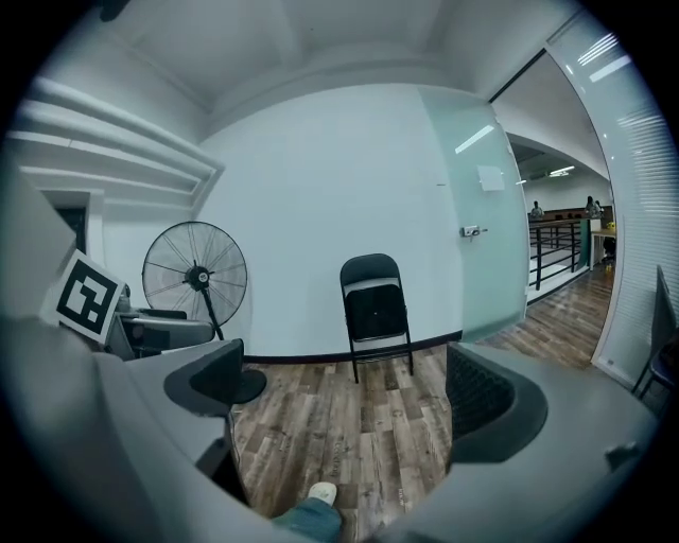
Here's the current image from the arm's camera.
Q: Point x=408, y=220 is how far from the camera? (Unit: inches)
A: 44.9 inches
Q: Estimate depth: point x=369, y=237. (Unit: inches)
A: 46.8 inches
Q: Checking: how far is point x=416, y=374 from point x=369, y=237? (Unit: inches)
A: 44.7 inches
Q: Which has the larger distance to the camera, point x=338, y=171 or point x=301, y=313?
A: Point x=301, y=313
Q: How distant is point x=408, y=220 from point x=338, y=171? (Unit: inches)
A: 25.8 inches
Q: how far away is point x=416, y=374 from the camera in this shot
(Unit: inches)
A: 40.7 inches
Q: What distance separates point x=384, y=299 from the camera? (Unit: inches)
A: 44.6 inches
